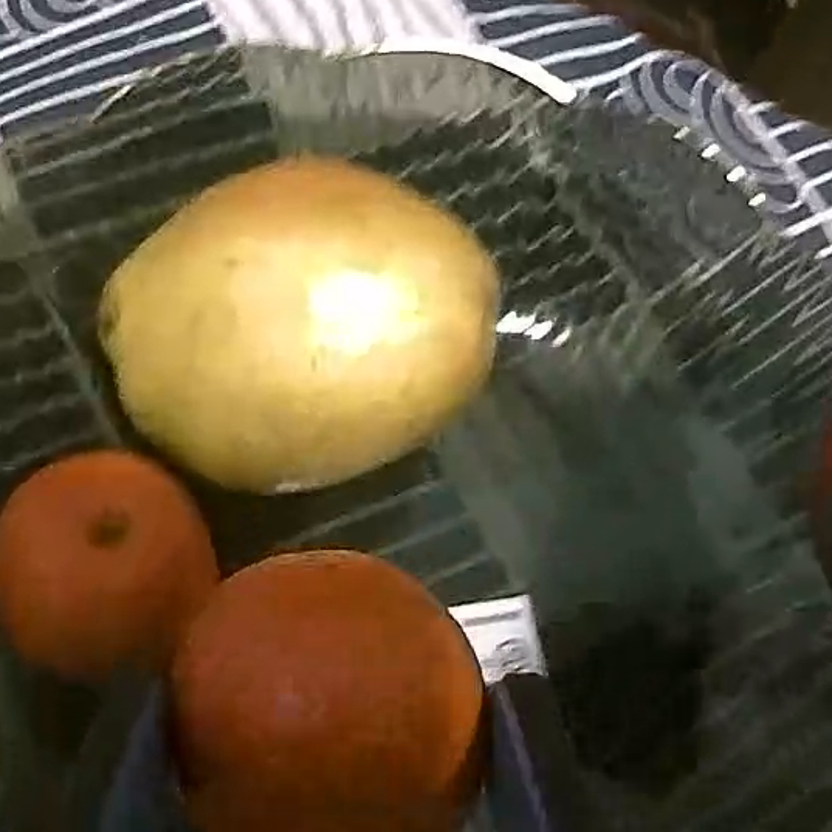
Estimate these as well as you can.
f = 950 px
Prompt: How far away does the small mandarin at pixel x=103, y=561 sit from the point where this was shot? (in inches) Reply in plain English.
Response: In camera coordinates, the small mandarin at pixel x=103, y=561 has a depth of 6 in.

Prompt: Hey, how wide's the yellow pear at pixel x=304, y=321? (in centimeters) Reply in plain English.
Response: The yellow pear at pixel x=304, y=321 is roughly 8 cm across.

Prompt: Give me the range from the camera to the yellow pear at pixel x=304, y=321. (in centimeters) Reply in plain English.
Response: The yellow pear at pixel x=304, y=321 sits 17 cm from the camera.

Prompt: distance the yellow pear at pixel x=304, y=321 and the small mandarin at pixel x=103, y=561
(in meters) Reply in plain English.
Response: Taking depth into account, the yellow pear at pixel x=304, y=321 and the small mandarin at pixel x=103, y=561 are 0.06 m apart.

